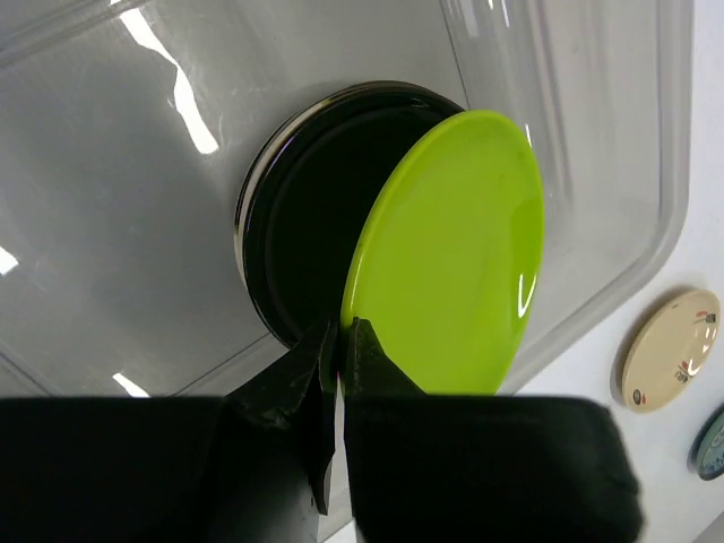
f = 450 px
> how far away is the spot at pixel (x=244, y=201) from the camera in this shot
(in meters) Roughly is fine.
I'd say 0.22 meters.
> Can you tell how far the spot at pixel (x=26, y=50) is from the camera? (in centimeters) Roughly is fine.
Somewhere near 18 centimeters.
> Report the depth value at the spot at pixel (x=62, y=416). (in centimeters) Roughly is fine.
The camera is 3 centimeters from the spot at pixel (x=62, y=416).
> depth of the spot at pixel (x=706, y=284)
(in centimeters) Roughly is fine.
Maybe 49 centimeters.
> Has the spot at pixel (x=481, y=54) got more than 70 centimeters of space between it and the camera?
No.
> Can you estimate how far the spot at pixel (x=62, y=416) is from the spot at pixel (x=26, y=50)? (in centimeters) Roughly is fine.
That's roughly 21 centimeters.
